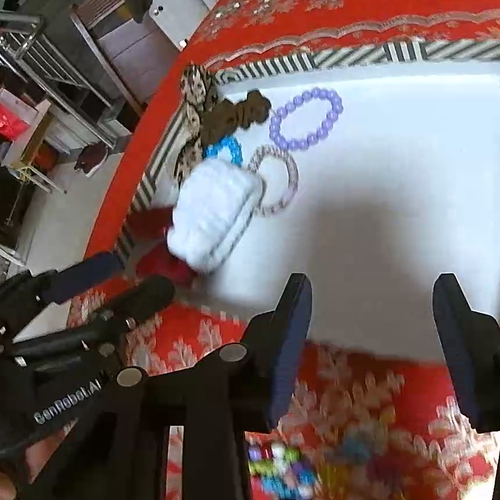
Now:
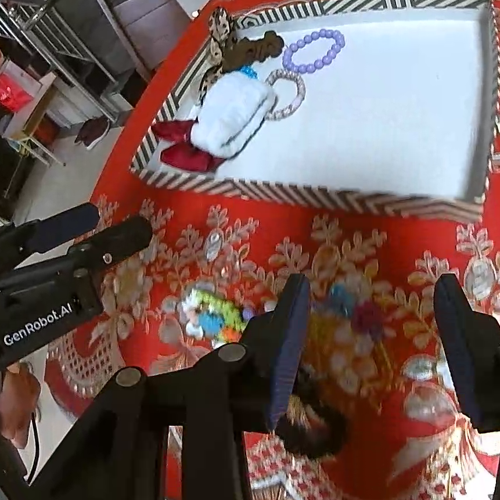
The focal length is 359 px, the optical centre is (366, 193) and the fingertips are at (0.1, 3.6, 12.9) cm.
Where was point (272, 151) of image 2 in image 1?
[262, 262]
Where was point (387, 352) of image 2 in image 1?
out of view
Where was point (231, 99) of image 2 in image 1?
[209, 197]
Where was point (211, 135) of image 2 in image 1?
[188, 245]
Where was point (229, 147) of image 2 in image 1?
[212, 258]
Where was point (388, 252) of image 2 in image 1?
[405, 401]
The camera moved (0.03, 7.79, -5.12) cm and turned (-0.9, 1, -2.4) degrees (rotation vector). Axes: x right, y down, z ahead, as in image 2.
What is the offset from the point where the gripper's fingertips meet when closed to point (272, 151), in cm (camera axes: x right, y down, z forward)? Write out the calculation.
Same point in image 1: (262, 262)
Lens distortion: small
With the camera's turn undone = (262, 262) rotated by (0.9, -1, 2.4) degrees = (253, 252)
Disparity in y = 252 − 151 = 101 px
Pixels from centre = 252 − 193 = 59 px
Depth = (focal length × move down − pixels from centre × move ahead) ÷ disparity = (359 × 7.79 − 59 × (-5.12)) ÷ 101 = (2796.61 − (-302.08)) ÷ 101 = 3098.69 ÷ 101 = 30.7 cm
Right of the camera ≈ -8.4 cm
Down from the camera ≈ -3.6 cm
Offset = (right, down, depth) − fingertips = (-8.4, -3.6, 30.7) − (0.1, 3.6, 12.9) = (-8.5, -7.2, 17.8) cm
Between the fingers? no
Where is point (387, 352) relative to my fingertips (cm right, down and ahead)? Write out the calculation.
Same point in image 1: out of view, so can't triangulate
Depth by eye ≈ 20.3 cm
Right of the camera ≈ 1.3 cm
Down from the camera ≈ 9.7 cm
Offset = (right, down, depth) − fingertips = (1.3, 9.7, 20.3) − (0.1, 3.6, 12.9) = (1.2, 6.1, 7.4) cm
Between the fingers? no
